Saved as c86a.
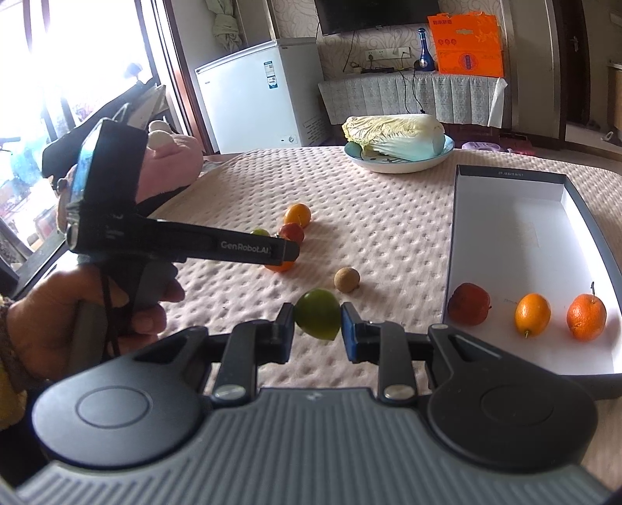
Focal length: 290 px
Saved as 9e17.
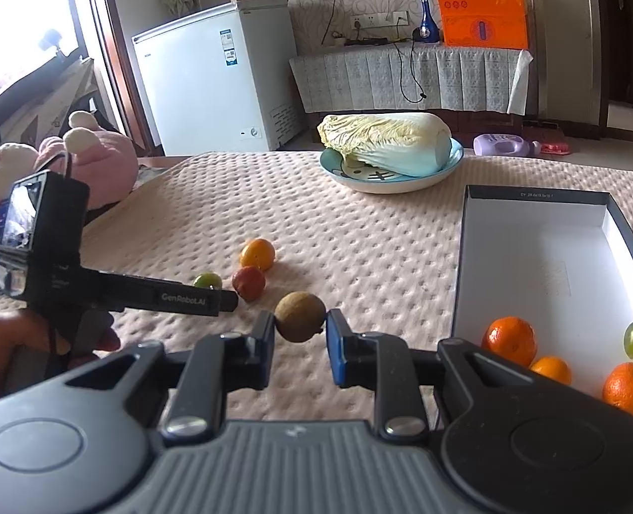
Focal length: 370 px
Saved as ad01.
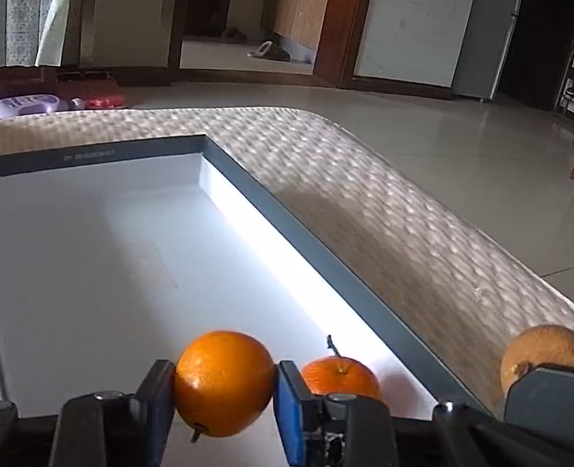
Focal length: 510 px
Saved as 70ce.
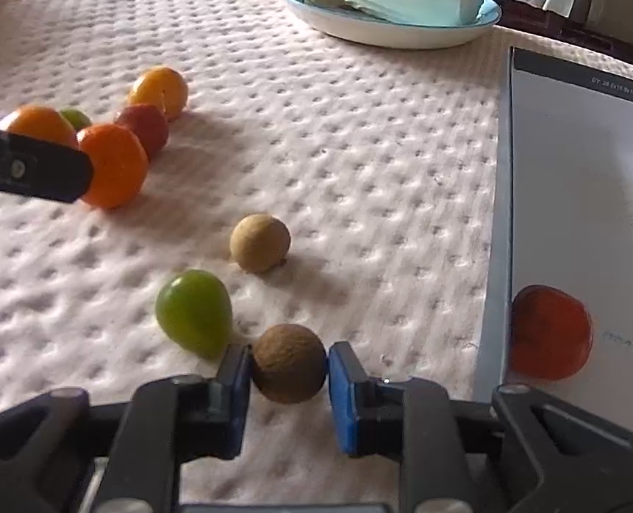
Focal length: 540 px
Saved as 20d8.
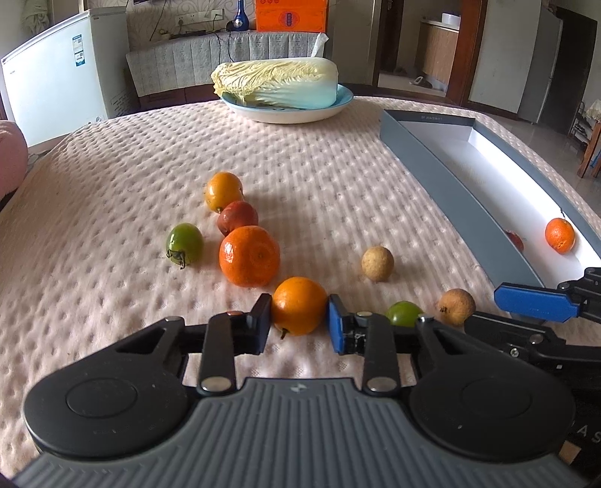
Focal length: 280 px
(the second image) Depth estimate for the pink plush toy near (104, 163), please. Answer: About 52.6 cm.
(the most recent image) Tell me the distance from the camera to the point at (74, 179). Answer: The depth is 27.2 cm.
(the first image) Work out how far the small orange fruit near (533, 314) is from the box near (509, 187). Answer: approx 23.4 cm
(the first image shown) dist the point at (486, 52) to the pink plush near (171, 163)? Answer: Approximately 161.7 cm.
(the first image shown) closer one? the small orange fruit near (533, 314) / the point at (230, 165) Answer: The small orange fruit near (533, 314), it seems.
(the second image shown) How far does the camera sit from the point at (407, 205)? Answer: I'd estimate 43.4 cm.
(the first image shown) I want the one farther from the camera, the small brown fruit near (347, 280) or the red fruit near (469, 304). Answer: The small brown fruit, it's more distant.
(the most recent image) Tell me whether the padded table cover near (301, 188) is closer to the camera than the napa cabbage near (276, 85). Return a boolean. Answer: True
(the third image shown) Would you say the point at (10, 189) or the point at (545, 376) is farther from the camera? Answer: Farther: the point at (10, 189)
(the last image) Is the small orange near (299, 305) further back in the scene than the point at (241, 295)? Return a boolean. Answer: False
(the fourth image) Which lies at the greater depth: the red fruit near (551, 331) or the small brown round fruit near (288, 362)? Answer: The red fruit, I'd say.
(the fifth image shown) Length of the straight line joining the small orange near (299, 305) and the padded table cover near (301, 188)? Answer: About 14.7 cm.
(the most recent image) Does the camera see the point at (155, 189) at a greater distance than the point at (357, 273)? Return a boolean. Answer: True
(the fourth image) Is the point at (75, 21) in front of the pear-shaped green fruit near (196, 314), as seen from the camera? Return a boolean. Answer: False
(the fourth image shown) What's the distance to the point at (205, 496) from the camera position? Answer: The depth is 15.1 cm.
